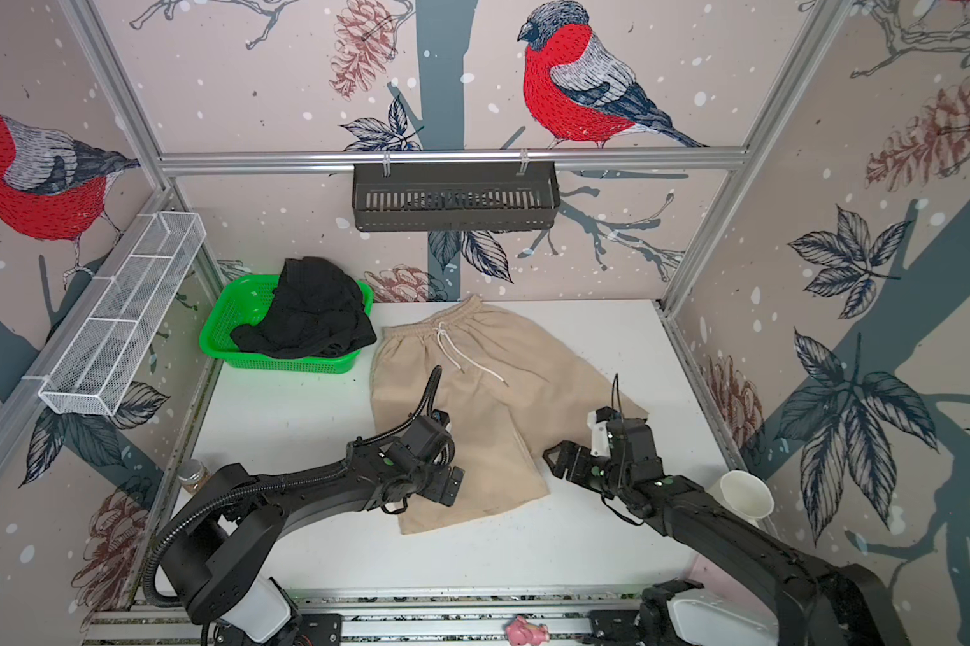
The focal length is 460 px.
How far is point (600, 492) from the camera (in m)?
0.76
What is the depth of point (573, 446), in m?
0.80
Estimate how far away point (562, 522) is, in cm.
86.7
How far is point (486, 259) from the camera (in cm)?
117.3
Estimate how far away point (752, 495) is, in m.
0.81
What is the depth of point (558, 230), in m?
1.10
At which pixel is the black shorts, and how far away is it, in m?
(316, 310), 1.142 m
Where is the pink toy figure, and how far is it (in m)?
(519, 633), 0.724 m
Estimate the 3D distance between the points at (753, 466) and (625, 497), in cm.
50.2
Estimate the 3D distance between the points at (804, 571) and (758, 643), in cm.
11.1
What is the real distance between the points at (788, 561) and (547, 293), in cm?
86.0
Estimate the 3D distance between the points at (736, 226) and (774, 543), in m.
0.76
